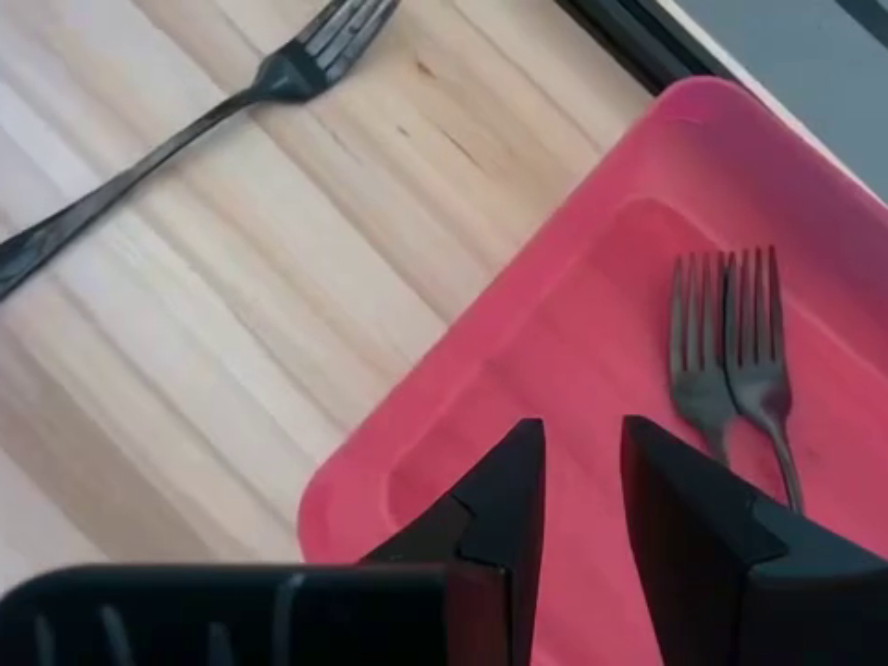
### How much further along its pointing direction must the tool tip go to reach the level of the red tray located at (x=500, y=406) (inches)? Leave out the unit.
4.2

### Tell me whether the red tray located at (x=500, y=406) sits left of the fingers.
Yes

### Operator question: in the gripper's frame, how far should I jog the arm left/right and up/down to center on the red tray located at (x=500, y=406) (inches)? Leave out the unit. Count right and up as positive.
[-0.9, -1.9]

